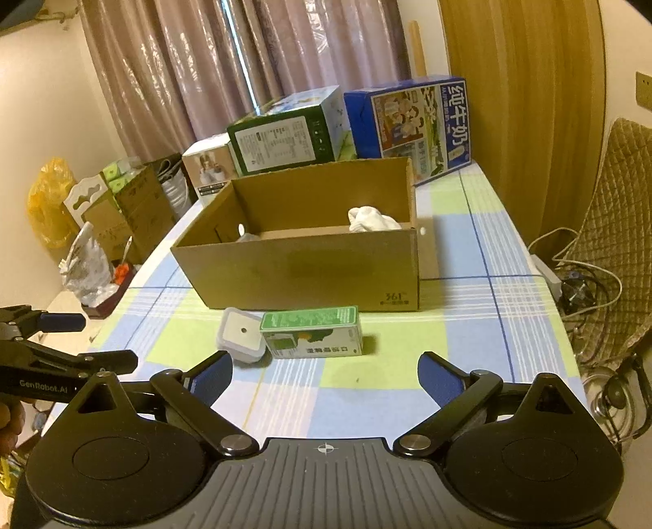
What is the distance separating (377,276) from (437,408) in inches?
6.57

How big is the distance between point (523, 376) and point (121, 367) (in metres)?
0.389

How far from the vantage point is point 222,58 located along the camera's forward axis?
122.4 centimetres

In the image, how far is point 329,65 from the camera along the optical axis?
121.6 cm

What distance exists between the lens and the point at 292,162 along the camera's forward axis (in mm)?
574

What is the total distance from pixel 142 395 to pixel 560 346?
0.408 meters

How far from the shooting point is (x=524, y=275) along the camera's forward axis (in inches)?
15.15

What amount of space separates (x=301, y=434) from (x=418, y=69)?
3.767 feet

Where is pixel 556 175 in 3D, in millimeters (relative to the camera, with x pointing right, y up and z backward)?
(684, 313, -673)

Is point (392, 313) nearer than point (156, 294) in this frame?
Yes

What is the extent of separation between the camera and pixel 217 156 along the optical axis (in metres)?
0.616

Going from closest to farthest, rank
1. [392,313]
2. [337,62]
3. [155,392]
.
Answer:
[155,392] < [392,313] < [337,62]

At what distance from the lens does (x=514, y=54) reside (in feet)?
1.574

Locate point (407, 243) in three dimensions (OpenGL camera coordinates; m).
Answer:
(0.088, 0.040, -0.317)

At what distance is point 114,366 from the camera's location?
0.577 ft

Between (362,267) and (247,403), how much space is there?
21.3 centimetres

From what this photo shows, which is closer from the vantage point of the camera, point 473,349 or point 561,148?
point 473,349

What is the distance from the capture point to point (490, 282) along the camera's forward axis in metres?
0.395

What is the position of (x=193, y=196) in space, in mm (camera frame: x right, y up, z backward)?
(-826, 530, -1742)

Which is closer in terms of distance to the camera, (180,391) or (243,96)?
(180,391)

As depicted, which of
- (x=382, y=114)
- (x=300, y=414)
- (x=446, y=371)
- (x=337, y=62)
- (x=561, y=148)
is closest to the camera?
(x=446, y=371)

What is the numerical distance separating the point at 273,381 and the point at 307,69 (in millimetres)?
1498

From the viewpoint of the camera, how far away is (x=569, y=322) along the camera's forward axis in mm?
620
